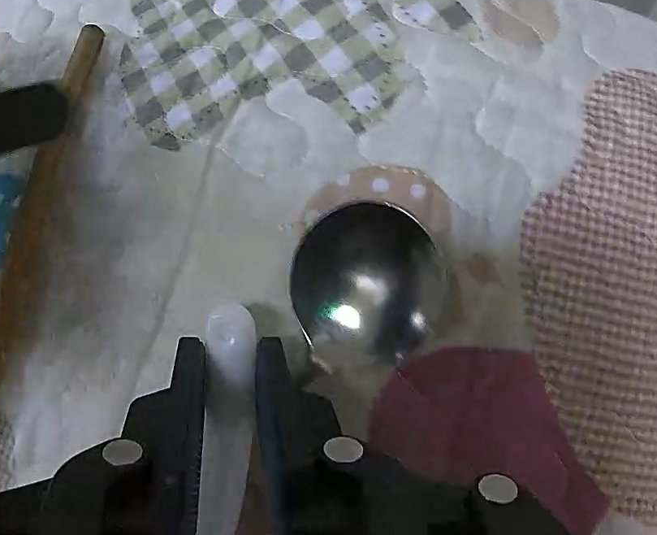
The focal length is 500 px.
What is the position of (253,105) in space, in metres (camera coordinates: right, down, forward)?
(-0.022, -0.050, 0.147)

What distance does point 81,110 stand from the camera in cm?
15.8

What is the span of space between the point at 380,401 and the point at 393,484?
50 mm

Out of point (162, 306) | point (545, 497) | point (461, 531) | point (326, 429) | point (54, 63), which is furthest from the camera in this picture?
point (54, 63)

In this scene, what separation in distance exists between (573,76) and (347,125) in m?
0.075

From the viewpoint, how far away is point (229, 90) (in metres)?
0.150

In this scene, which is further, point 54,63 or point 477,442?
point 54,63

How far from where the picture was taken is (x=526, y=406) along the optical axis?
0.119 m

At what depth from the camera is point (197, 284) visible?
138 mm

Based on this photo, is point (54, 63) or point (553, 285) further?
point (54, 63)

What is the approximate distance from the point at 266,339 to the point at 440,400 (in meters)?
0.047

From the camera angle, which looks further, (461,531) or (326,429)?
(326,429)

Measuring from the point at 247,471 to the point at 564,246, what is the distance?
0.334ft

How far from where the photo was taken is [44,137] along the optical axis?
5.20 inches

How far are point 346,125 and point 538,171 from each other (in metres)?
0.057

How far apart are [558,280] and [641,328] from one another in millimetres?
29

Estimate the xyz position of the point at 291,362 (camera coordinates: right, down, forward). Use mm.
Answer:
(-9, 25, 130)

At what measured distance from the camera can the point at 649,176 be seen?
126mm

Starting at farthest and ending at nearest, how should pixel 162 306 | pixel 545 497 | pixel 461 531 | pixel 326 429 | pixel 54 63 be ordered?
1. pixel 54 63
2. pixel 162 306
3. pixel 545 497
4. pixel 326 429
5. pixel 461 531

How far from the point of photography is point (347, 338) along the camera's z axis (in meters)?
0.120

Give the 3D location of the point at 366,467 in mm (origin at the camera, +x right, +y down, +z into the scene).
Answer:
(7, 33, 78)

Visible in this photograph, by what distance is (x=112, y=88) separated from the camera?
0.158 metres

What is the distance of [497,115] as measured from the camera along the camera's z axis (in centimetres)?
13.6
